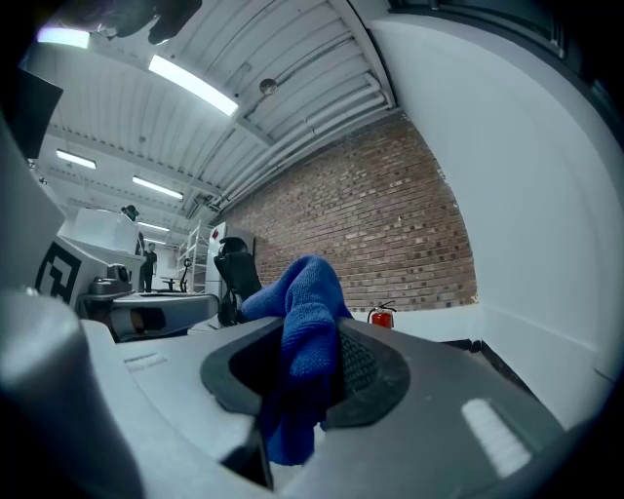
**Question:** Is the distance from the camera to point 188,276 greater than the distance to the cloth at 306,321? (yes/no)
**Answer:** yes

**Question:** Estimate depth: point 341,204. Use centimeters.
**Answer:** Roughly 147.4 cm.

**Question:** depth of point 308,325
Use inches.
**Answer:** Point 308,325 sits about 3.2 in away.

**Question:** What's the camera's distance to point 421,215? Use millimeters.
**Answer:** That's 1005 mm.

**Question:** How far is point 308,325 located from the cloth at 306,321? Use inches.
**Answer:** 0.1 in

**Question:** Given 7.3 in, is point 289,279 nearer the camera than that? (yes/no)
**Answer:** yes

